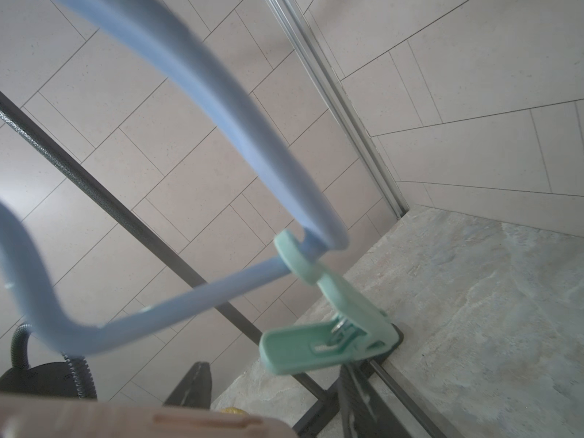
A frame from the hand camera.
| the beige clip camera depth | 2.2 inches. |
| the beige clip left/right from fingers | 1.0 inches left. |
